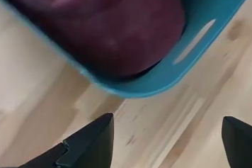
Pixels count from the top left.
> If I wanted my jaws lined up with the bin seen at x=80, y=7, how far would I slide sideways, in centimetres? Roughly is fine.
Left: 7 cm.
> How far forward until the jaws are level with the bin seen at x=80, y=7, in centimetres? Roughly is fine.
11 cm.
